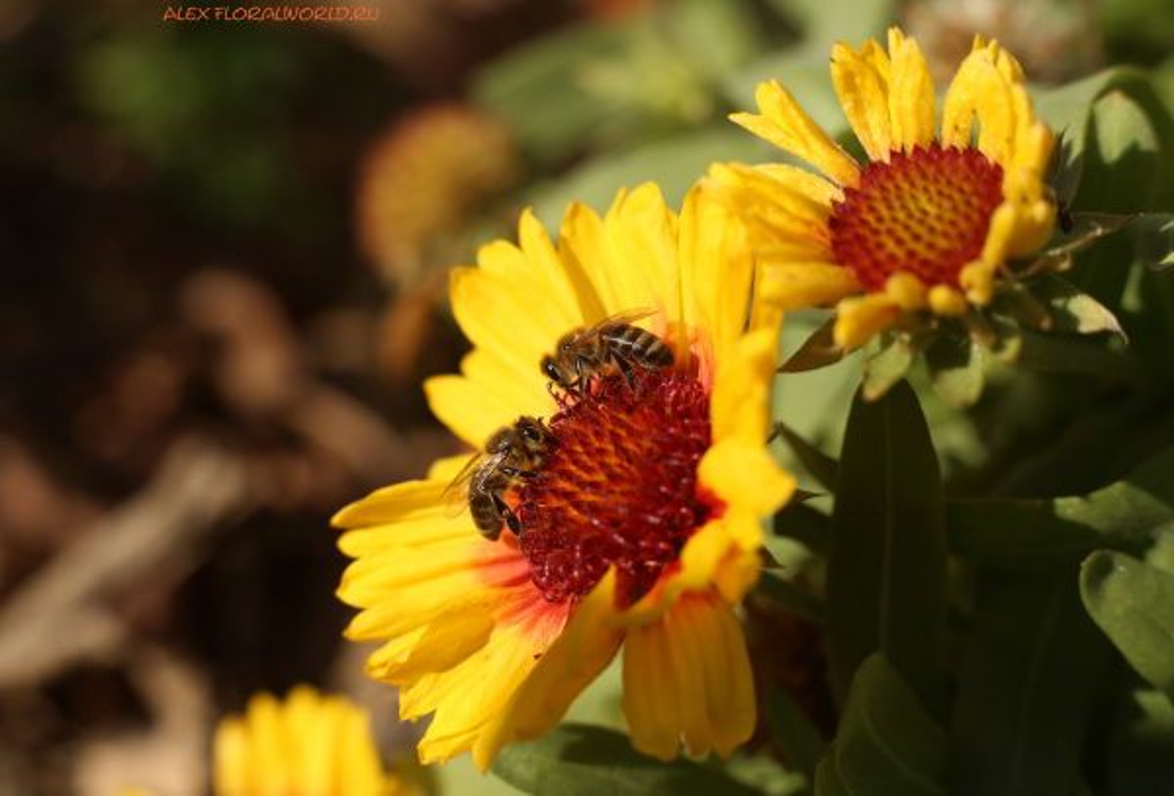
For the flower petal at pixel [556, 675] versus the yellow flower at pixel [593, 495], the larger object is the yellow flower.
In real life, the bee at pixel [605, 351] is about 1.3 centimeters long.
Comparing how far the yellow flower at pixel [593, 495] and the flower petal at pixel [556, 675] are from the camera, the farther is the yellow flower.
